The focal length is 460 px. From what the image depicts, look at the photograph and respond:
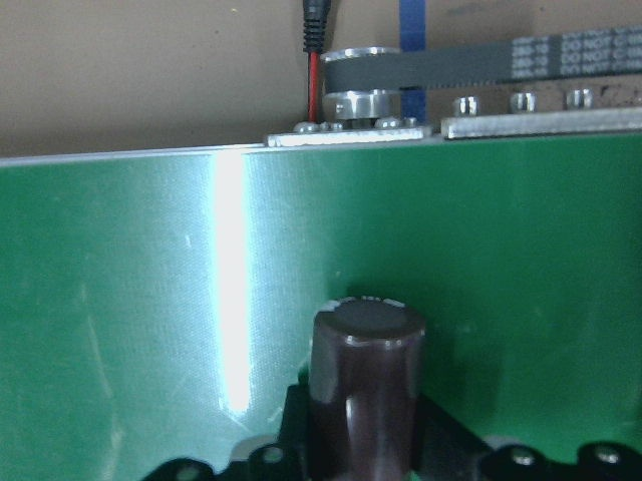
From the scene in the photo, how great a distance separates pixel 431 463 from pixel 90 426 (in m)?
0.137

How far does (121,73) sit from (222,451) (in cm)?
16.9

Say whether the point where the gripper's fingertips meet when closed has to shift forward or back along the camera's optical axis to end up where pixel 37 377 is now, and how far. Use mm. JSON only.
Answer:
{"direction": "forward", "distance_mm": 19}

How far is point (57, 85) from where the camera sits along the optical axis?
0.724 ft

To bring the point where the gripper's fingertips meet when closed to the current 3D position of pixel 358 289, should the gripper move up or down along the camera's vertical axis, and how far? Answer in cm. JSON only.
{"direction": "up", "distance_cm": 4.4}

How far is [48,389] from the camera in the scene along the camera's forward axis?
17.9 cm

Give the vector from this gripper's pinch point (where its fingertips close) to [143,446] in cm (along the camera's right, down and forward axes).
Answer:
(-8.1, 2.0, 1.7)

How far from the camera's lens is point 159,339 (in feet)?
0.536

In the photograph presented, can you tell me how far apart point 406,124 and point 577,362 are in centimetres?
8.6

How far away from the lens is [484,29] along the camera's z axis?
175 millimetres

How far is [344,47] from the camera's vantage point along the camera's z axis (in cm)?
18.8

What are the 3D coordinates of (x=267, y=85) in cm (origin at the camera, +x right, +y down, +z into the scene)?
(-2.5, -6.5, 19.8)

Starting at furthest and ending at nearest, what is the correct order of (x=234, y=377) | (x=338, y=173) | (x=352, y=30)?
(x=352, y=30) → (x=234, y=377) → (x=338, y=173)

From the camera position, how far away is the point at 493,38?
0.175m

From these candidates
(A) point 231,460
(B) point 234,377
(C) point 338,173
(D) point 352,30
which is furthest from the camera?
(D) point 352,30

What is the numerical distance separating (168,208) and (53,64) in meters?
0.126

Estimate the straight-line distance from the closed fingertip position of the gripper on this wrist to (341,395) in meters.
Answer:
0.042

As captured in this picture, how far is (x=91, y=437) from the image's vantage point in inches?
7.12

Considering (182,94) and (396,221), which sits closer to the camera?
(396,221)

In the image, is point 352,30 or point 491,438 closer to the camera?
point 491,438

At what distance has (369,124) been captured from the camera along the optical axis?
0.512 feet

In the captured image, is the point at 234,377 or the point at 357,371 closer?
the point at 357,371

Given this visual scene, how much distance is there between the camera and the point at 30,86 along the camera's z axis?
0.224 metres

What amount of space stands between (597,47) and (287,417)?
0.128 metres

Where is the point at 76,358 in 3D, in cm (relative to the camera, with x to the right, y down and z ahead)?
(-9.4, 4.5, 17.3)

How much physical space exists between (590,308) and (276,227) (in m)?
0.094

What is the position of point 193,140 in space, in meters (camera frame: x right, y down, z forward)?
(-0.061, -0.044, 0.212)
